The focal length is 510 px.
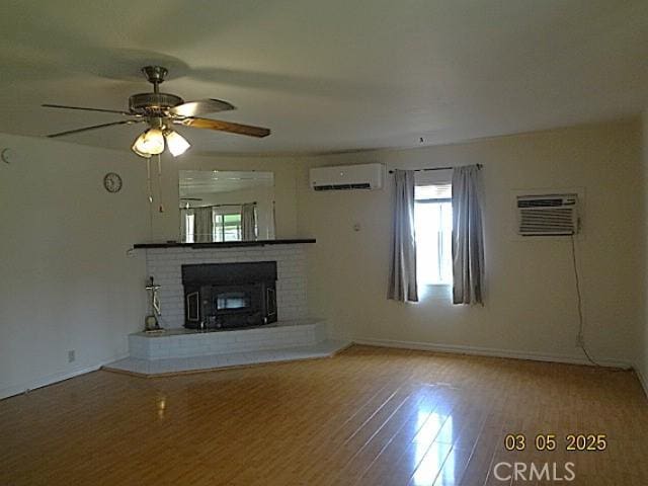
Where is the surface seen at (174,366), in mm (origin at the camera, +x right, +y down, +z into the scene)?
(-1551, 1278, 5328)

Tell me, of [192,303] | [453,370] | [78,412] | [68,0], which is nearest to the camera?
[68,0]

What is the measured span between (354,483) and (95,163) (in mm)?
4260

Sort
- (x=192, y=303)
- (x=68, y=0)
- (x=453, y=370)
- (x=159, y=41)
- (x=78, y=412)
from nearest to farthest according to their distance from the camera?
(x=68, y=0) → (x=159, y=41) → (x=78, y=412) → (x=453, y=370) → (x=192, y=303)

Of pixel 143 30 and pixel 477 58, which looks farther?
pixel 477 58

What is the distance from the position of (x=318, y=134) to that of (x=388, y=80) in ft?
5.94

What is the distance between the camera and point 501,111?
4.27 meters

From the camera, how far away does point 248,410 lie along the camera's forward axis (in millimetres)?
4078

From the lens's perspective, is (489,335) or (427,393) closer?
(427,393)

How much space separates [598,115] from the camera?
4.54 m

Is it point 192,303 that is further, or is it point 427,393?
point 192,303

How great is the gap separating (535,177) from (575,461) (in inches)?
120

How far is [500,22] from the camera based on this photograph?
240cm

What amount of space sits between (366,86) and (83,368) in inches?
160

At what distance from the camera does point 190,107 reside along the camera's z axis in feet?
9.55

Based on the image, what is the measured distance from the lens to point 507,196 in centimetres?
544

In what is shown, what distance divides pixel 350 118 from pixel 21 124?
2721mm

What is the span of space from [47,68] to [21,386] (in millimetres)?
3125

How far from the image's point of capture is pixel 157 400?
4.39 m

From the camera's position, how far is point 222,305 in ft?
20.3

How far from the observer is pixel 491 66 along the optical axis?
3.05 meters

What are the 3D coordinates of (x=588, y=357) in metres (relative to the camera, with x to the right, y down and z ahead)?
(2.64, 1.14, 5.11)

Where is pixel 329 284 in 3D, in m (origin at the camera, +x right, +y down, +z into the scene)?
(0.07, 0.52, 6.50)
